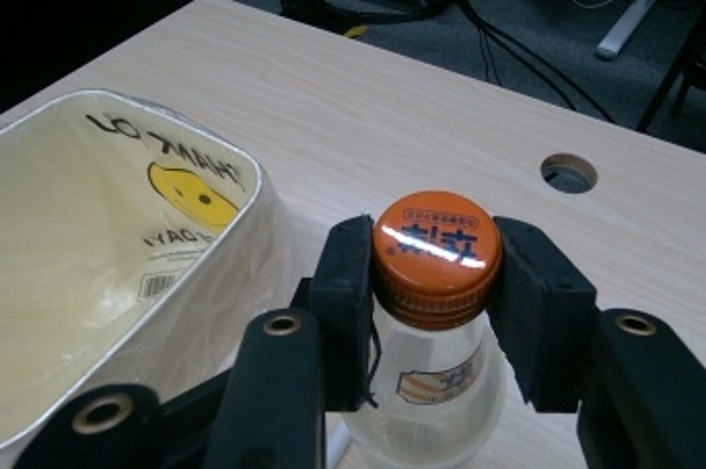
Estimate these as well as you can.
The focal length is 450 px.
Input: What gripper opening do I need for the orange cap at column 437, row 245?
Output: 25 mm
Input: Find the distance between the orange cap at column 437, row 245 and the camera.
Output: 90 mm
